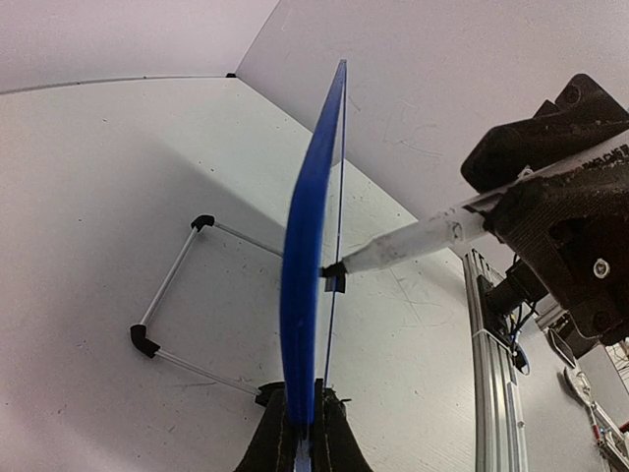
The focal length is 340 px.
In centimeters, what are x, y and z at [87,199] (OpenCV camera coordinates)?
(-20.3, -2.9, 26.6)

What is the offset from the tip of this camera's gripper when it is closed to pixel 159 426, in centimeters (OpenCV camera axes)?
(-9.4, 7.3, 8.1)

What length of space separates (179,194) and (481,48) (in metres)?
0.670

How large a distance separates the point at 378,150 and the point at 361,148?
42 millimetres

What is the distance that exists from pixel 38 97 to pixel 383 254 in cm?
44.8

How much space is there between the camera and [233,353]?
250mm

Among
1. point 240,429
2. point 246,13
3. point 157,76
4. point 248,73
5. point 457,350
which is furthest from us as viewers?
point 248,73

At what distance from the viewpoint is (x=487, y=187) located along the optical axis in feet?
0.265

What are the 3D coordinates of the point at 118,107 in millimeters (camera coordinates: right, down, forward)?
(-261, -170, 394)

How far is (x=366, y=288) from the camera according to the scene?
1.399ft

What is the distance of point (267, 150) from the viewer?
0.556 m

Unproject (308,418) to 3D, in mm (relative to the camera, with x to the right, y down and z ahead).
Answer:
(0, 45, 71)

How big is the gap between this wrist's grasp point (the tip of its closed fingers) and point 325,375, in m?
0.208

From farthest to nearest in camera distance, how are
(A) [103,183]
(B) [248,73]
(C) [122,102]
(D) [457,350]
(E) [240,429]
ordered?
1. (B) [248,73]
2. (D) [457,350]
3. (C) [122,102]
4. (A) [103,183]
5. (E) [240,429]

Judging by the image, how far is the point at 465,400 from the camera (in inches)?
14.35

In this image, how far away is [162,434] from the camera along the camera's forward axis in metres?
0.172

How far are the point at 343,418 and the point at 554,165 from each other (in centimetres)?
8.6

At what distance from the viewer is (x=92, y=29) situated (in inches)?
13.99

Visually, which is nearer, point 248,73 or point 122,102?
point 122,102

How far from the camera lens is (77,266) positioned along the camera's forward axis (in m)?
0.217

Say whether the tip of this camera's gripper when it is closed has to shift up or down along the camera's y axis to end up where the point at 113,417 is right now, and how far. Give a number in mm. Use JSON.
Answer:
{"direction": "down", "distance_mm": 64}

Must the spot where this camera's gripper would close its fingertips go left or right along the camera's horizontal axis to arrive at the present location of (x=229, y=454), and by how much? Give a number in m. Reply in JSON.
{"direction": "left", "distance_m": 0.052}

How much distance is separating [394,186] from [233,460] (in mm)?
681

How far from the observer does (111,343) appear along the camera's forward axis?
0.195 m

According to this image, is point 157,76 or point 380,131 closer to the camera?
point 157,76

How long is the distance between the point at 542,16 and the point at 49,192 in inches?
35.40

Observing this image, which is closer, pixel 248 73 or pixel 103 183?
pixel 103 183
